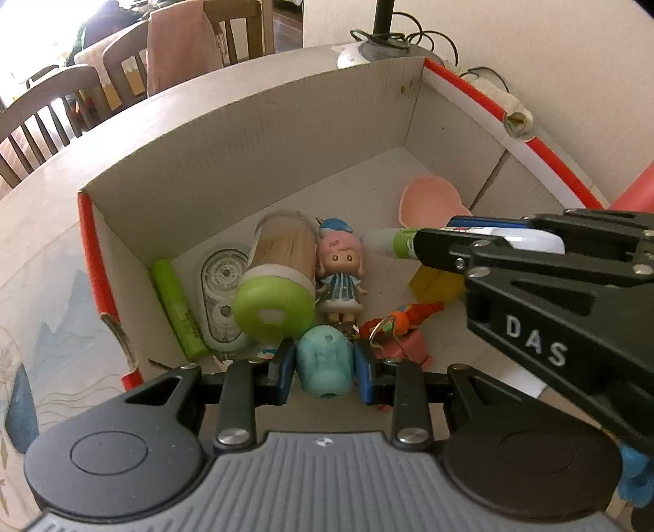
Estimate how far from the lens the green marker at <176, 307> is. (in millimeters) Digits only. 193
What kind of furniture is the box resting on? A dining-style table
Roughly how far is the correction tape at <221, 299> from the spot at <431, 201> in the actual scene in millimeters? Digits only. 178
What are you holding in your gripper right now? A small teal, rounded object
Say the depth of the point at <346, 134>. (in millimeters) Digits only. 235
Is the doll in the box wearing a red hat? No, the doll's hat is blue.
